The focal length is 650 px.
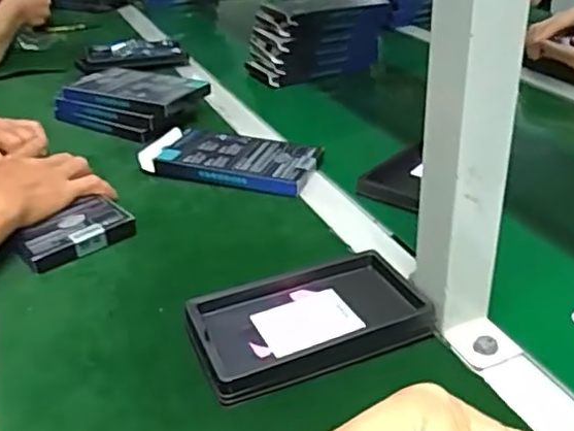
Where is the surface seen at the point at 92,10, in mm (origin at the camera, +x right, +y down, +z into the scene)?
(-461, -484, 1544)

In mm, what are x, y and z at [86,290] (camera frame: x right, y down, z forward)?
(-165, 61, 537)

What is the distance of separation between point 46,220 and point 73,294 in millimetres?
93

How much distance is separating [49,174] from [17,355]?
20.0cm

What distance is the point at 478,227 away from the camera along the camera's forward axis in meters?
0.424

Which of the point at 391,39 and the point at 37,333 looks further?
the point at 391,39

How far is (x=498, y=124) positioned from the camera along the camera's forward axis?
39.4 cm

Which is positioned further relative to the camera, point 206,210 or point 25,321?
point 206,210

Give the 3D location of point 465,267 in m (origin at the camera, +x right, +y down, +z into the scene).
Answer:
(0.122, 0.036, 0.437)

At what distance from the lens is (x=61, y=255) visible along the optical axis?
56.6 centimetres

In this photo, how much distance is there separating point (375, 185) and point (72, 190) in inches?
11.64

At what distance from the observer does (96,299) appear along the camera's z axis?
524mm

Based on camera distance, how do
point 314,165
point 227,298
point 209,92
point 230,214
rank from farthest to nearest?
point 209,92
point 314,165
point 230,214
point 227,298

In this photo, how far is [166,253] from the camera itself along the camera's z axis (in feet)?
1.926

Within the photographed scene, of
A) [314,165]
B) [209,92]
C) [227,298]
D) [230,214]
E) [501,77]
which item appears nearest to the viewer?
[501,77]

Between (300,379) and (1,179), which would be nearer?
(300,379)

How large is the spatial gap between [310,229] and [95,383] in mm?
247

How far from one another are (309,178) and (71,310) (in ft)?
0.960

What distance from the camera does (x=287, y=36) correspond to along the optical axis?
0.966 meters

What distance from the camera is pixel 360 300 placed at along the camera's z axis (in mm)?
524

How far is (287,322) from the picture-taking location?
1.563ft

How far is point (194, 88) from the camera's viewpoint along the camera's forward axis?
0.835 meters

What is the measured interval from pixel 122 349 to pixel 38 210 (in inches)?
7.24
